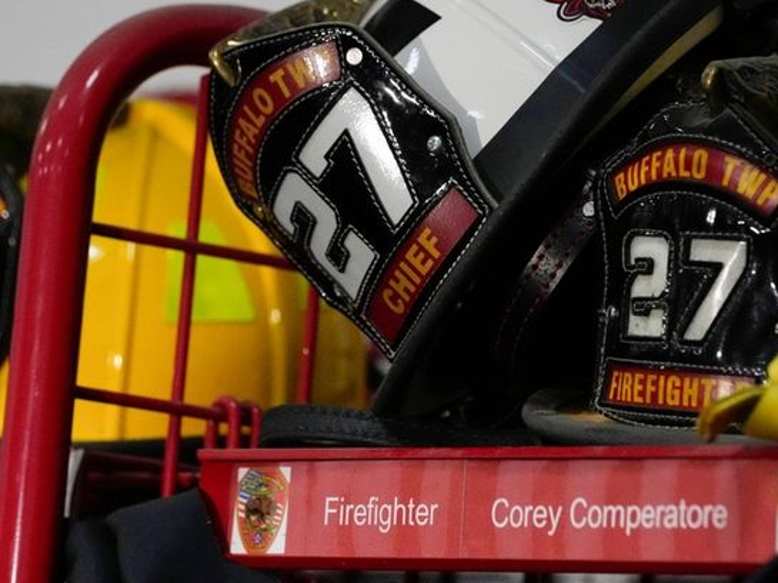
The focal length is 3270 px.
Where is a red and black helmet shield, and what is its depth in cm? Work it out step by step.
Position in the image: (697, 262)
Endpoints: (663, 422), (731, 107)
Apparent span = sqrt((731 - 663)**2 + (422 - 107)**2) = 322 px
Physical span ~ 14.5 cm
Depth = focal length * physical span / apparent span = 3270 * 14.5 / 322 = 147.3 cm
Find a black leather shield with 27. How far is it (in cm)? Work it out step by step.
Position in the image: (347, 173)
Endpoints: (261, 39), (430, 296)
Apparent span = sqrt((430 - 261)**2 + (296 - 39)**2) = 308 px
Physical span ~ 15.1 cm
Depth = focal length * physical span / apparent span = 3270 * 15.1 / 308 = 160.3 cm
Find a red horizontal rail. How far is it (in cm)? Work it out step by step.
Position in the image: (189, 246)
Endpoints: (92, 227), (293, 265)
Apparent span = sqrt((293 - 92)**2 + (265 - 227)**2) = 205 px
Physical span ~ 10.7 cm
Depth = focal length * physical span / apparent span = 3270 * 10.7 / 205 = 170.7 cm
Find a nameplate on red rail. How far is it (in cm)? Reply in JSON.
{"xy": [501, 510], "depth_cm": 144.7}
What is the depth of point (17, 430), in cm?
164.4
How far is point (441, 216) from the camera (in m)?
1.57
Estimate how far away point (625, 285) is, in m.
1.51
